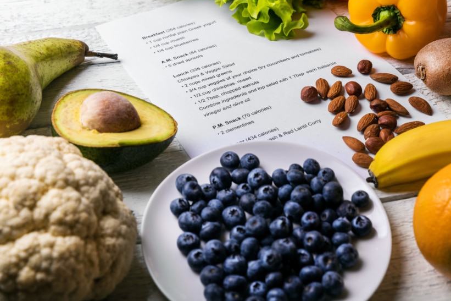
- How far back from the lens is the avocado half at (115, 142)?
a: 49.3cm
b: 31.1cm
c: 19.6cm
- a
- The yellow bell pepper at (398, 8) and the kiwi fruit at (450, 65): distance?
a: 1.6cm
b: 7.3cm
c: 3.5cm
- b
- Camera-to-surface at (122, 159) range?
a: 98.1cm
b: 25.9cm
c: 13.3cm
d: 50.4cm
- d
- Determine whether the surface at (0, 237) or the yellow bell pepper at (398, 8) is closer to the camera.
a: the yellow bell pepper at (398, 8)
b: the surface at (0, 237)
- b
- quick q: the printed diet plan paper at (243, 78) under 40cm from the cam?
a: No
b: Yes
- a
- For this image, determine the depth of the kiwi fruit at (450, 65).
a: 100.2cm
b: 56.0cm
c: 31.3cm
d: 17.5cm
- b
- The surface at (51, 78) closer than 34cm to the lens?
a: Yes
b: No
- b
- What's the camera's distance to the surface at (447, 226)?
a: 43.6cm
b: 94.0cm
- a
